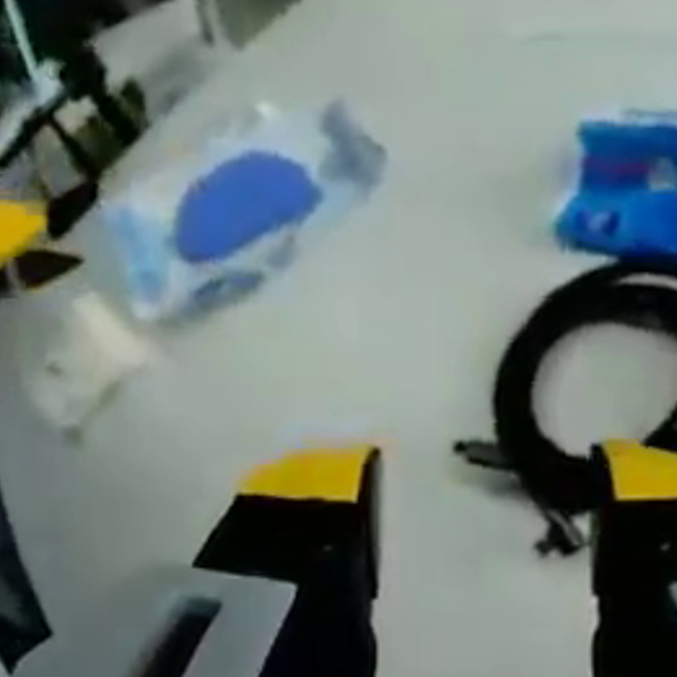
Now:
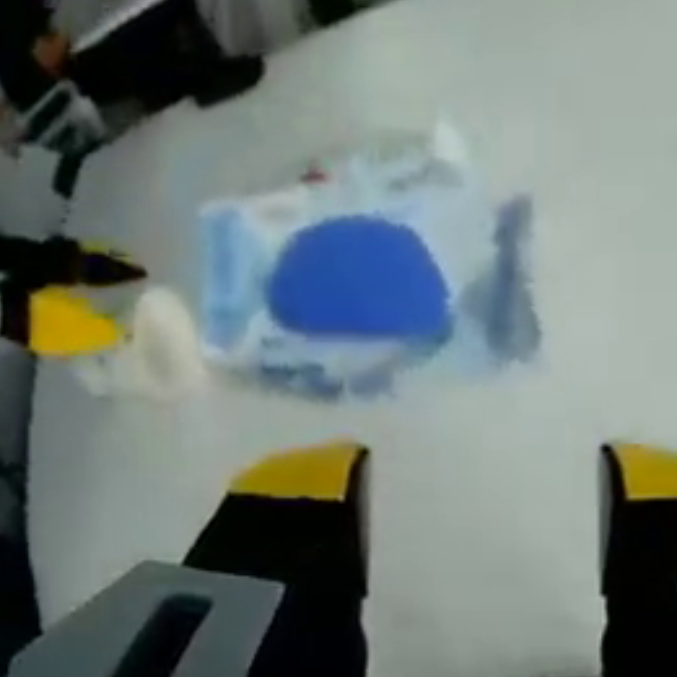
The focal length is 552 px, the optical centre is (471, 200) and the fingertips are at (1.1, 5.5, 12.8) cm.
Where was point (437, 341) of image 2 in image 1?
[316, 202]
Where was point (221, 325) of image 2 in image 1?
[147, 283]
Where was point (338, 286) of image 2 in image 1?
[228, 209]
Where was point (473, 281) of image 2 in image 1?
[322, 158]
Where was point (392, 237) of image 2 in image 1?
[256, 160]
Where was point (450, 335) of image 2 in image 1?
[321, 195]
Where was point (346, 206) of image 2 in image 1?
[215, 159]
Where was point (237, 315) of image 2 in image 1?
[157, 273]
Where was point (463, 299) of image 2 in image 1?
[320, 171]
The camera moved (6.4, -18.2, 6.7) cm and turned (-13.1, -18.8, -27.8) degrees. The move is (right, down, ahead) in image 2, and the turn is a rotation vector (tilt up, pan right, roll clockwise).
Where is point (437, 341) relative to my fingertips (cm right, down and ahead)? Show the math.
In image 1: (316, 202)
Lens distortion: small
Corrected for the turn = (316, 202) rotated by (13.1, 18.8, 27.8) degrees = (540, 49)
Parallax in y = 49 - 341 = -292 px
Pixels from centre = 49 - 200 = -151 px
Depth = (focal length * move down - pixels from centre * move ahead) / parallax = (552 * (-18.2) - (-151) * 6.7) / (-292) = (-10046.4 - (-1011.7)) / (-292) = -9034.7 / (-292) = 30.9 cm
Right of the camera: about -2.0 cm
Down from the camera: about 8.1 cm
Offset = (right, down, depth) - fingertips = (-2.0, 8.1, 30.9) - (1.1, 5.5, 12.8) = (-3.1, 2.6, 18.1) cm
Is that point where the fingertips would close? no
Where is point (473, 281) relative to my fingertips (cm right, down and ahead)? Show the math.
In image 1: (322, 158)
Lens distortion: small
Corrected for the turn = (322, 158) rotated by (13.1, 18.8, 27.8) degrees = (566, 9)
Parallax in y = 9 - 281 = -272 px
Pixels from centre = 9 - 200 = -191 px
Depth = (focal length * move down - pixels from centre * move ahead) / parallax = (552 * (-18.2) - (-191) * 6.7) / (-272) = (-10046.4 - (-1279.7)) / (-272) = -8766.7 / (-272) = 32.2 cm
Right of the camera = (x - centre x) * depth / focal length = (473 - 471) * 32.2 / 552 = 0.1 cm
Down from the camera = (y - centre y) * depth / focal length = (281 - 200) * 32.2 / 552 = 4.7 cm
Offset = (right, down, depth) - fingertips = (0.1, 4.7, 32.2) - (1.1, 5.5, 12.8) = (-1.0, -0.8, 19.4) cm
Is that point where the fingertips would close? no
